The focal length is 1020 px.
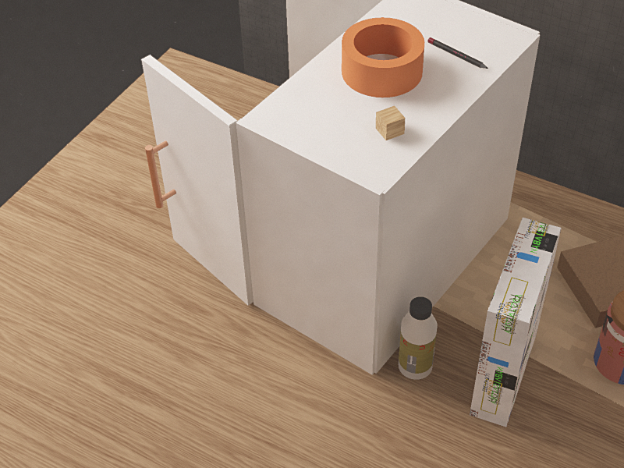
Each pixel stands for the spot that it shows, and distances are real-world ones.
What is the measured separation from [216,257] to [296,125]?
13.40 inches

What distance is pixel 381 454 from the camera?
54.04 inches

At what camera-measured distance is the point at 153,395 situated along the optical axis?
1.444 metres

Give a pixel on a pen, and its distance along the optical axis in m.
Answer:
(456, 53), 1.358 m

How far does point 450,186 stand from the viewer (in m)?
1.368

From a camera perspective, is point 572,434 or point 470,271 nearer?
point 572,434

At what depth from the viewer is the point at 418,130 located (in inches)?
49.83

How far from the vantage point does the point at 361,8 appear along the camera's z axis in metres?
1.547

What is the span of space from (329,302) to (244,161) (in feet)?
0.773

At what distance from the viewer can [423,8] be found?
4.722 feet

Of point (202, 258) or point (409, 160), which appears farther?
point (202, 258)

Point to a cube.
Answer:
[390, 122]

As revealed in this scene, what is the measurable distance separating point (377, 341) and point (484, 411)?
0.569 ft

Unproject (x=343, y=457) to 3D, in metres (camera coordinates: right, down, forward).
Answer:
(0.042, 0.301, 1.370)

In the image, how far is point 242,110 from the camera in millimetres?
1858

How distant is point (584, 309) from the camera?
152.7 cm

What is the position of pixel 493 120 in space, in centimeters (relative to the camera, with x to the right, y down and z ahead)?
(24.8, -15.5, 139.1)

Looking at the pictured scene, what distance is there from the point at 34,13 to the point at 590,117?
203.5 cm

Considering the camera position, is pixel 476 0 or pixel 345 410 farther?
pixel 476 0
